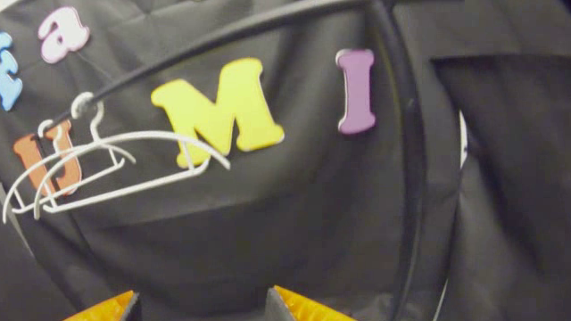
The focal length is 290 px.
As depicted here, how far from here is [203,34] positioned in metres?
0.774

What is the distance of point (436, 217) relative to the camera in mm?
988

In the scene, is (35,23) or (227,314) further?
(227,314)

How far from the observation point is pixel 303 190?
37.27 inches

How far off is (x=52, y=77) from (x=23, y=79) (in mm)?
142

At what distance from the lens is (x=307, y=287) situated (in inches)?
42.54

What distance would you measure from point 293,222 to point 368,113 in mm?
482

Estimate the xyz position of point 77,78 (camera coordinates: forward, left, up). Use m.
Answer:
(0.729, 0.653, 0.332)

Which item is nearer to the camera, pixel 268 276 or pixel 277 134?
pixel 277 134

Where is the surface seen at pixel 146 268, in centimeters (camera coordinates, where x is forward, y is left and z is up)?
(90.8, 49.7, -46.3)

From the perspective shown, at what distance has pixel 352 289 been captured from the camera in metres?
1.116

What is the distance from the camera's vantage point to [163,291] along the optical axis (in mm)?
950

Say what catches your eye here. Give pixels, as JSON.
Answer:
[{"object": "black rail", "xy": [265, 20]}]

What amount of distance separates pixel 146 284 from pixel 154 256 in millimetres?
175

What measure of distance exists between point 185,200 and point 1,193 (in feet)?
2.643

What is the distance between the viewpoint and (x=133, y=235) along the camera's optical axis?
0.866 m

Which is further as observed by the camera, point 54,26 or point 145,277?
point 145,277

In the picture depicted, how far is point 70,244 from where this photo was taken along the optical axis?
84.0 cm
